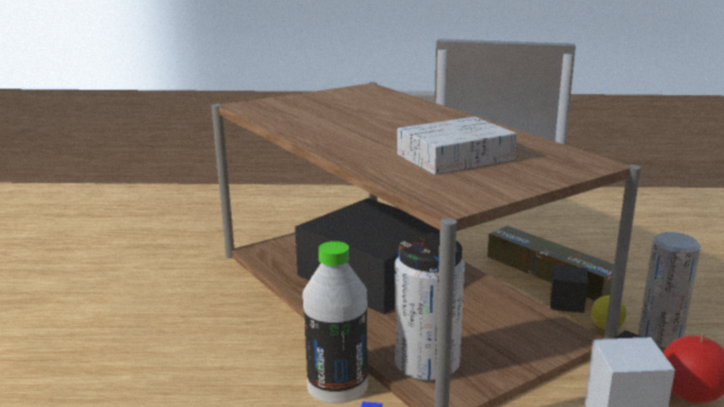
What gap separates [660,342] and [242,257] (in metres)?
0.583

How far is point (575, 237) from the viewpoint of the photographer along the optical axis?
1.157m

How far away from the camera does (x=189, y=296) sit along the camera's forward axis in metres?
0.997

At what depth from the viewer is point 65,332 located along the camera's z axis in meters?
0.917

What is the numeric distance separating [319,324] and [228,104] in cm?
40.9

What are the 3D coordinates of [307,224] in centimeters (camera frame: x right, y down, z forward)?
(-7.3, 2.8, 99.7)

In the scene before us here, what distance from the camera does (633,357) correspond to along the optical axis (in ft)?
2.288

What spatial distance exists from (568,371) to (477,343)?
10.8 cm

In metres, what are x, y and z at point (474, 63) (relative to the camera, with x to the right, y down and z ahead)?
(0.345, -0.430, 2.234)

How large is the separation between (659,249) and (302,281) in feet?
1.526

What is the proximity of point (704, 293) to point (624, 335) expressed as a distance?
222 millimetres

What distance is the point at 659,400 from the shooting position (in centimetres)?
69.1

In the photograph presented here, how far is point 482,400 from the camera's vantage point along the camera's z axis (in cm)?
75.0

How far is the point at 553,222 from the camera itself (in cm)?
121.6

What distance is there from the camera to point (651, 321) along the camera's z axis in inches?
33.33

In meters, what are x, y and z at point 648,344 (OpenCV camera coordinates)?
(0.289, 0.143, 0.718)

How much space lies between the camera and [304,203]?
1.306 metres
